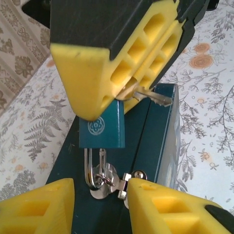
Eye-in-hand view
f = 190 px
**Please state the horizontal and vertical adjustment that aligns the gripper's axis with the box @ (x=159, y=141). I need it in mm. Leave out the unit. Positive means right and down.**
(40, -2)

**Estimate how far from the lens the box @ (x=159, y=141) is. I need it in mm. Leave out the unit.**
126

**Determine the axial distance between the fingertips and the metal hasp @ (x=108, y=182). I need it in mm. Leave out the unit.**
19

**How far must the arm move sideways so the gripper is aligned with the metal hasp @ (x=108, y=182) (mm)? Leave out the unit. Positive means right.**
6

